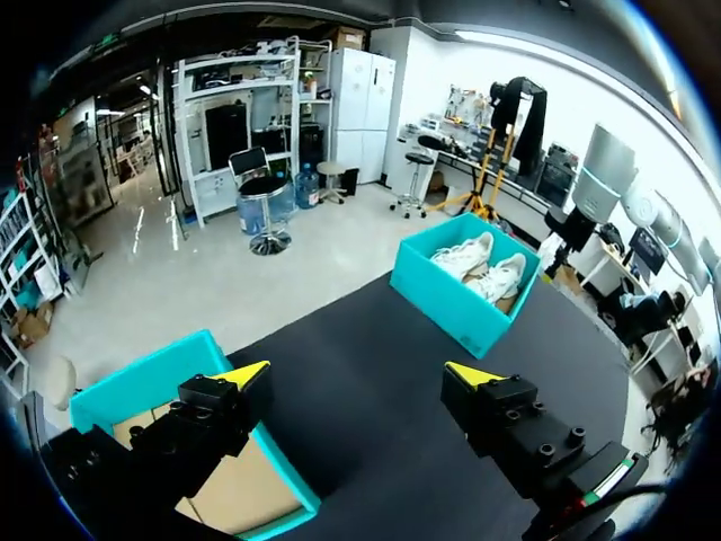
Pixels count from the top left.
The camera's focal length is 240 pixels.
<question>Could you check if the shoebox located at (452, 303) is closer to the camera than 0.2 m? Answer yes or no.</question>
<answer>no</answer>
<question>Estimate, in the real 3D scene, the distance from the spot at pixel (376, 299) to the shoebox located at (452, 303). (in metres) A rough figure will do.</question>
<answer>0.19 m</answer>
<question>Which of the spot at pixel (541, 237) and the spot at pixel (375, 450) is at the front, depth-wise?</question>
<answer>the spot at pixel (375, 450)</answer>
<question>How much distance separates the camera from the spot at pixel (319, 182)? (in metres) A rough figure will do.</question>
<answer>2.87 m</answer>
